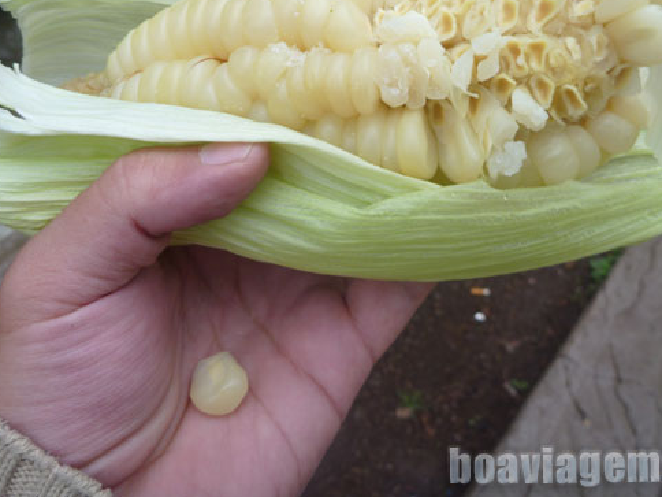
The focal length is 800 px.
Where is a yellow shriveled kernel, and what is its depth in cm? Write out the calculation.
Location: (218, 385)
Endpoints: (208, 414), (229, 352)
Span in pixels = sqrt((229 - 208)^2 + (414 - 352)^2) = 65 px
Physical span: about 1.7 cm
Distance from the camera = focal length * physical span / span in pixels = 800 * 1.7 / 65 = 20.9 cm
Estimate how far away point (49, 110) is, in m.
0.175
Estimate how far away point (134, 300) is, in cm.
18.7
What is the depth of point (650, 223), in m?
0.187
